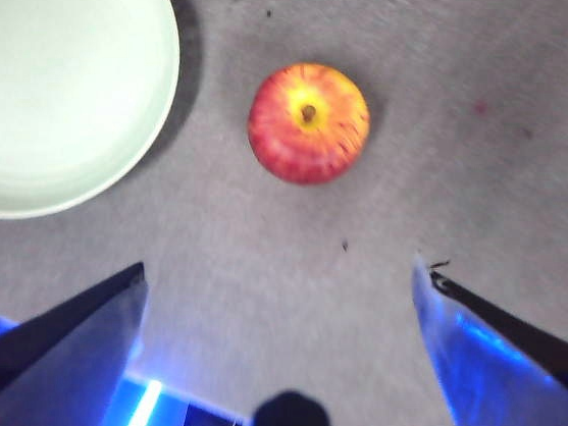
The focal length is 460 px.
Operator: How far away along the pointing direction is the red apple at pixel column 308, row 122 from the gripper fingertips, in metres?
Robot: 0.134 metres.
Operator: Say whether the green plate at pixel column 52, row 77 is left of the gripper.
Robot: Yes.
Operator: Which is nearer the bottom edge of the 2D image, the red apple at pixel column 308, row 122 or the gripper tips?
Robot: The gripper tips.
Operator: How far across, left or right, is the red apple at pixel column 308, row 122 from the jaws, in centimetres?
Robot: Right by 1.4 centimetres.
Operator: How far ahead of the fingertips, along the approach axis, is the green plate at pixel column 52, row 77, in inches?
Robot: 7.6 inches.
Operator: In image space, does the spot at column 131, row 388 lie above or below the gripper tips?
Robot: Below.
